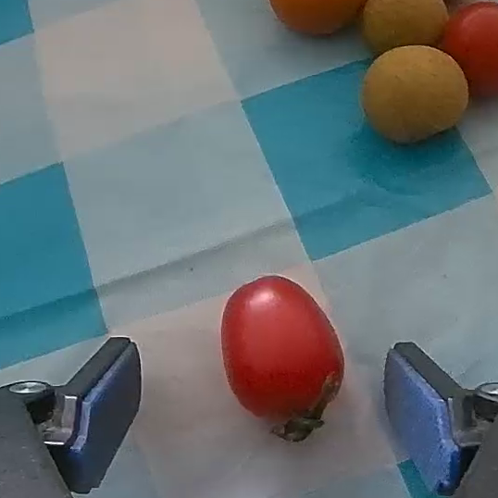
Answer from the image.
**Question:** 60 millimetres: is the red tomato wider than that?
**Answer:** No

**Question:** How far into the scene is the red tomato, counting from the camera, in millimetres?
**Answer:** 145 millimetres

